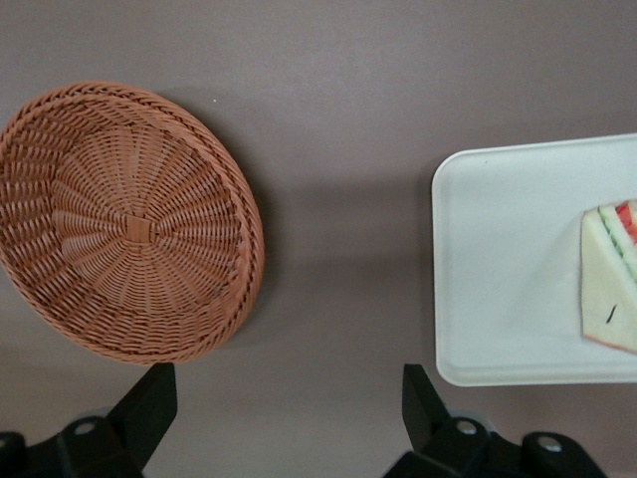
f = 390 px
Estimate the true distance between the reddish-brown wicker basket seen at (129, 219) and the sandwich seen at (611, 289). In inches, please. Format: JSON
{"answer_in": 19.2}
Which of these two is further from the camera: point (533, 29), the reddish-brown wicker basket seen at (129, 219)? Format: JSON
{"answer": "reddish-brown wicker basket seen at (129, 219)"}
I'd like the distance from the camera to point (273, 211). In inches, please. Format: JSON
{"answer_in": 16.2}
